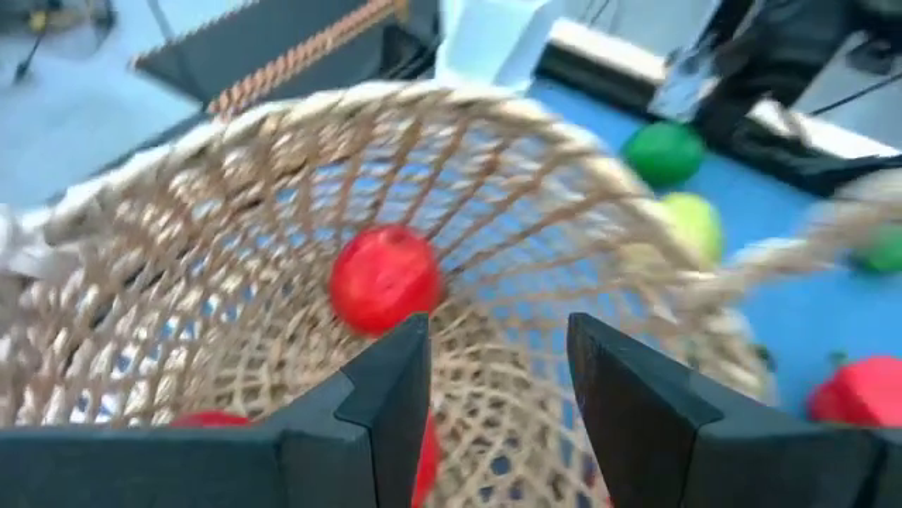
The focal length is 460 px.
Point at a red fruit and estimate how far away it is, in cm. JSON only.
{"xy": [384, 277], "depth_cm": 31.1}
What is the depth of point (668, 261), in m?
0.17
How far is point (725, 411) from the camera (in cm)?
6.1
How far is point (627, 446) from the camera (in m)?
0.07
